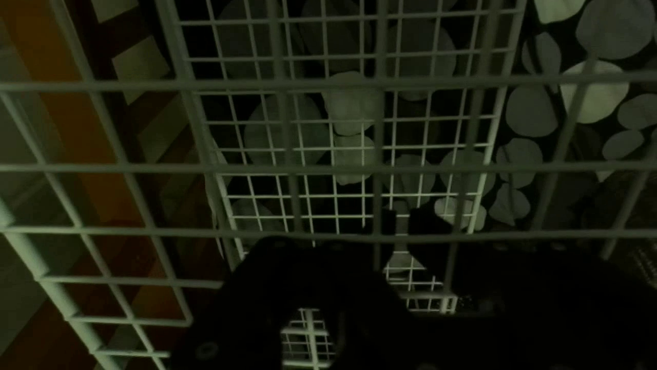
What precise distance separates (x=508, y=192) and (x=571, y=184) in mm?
91

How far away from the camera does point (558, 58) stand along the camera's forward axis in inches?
18.49

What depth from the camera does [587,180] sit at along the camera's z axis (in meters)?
0.568

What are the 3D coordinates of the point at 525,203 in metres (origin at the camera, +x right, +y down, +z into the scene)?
(0.304, 0.027, 0.591)

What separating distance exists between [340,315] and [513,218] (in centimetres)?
58.0

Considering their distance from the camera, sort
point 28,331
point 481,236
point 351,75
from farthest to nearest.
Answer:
point 351,75, point 28,331, point 481,236

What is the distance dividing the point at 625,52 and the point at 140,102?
0.612 meters

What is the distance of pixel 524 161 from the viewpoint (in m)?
0.554

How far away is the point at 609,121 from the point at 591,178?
0.096m

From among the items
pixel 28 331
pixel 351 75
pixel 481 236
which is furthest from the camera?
pixel 351 75

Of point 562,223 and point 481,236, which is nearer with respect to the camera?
point 481,236

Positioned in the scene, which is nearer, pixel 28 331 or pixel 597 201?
pixel 28 331

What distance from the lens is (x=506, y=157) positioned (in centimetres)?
55.4

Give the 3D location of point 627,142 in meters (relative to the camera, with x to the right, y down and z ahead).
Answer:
(0.410, -0.062, 0.523)

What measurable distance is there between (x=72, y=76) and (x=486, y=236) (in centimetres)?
43.4

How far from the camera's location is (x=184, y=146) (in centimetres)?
61.6

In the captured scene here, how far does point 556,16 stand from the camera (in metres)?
0.442

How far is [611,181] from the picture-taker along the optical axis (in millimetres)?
567

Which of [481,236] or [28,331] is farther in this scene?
[28,331]

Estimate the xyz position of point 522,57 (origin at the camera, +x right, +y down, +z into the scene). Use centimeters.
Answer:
(24.0, -16.2, 47.3)

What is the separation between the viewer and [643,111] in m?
0.496

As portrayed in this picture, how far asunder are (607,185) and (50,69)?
0.741 meters

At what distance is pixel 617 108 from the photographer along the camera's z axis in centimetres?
49.7
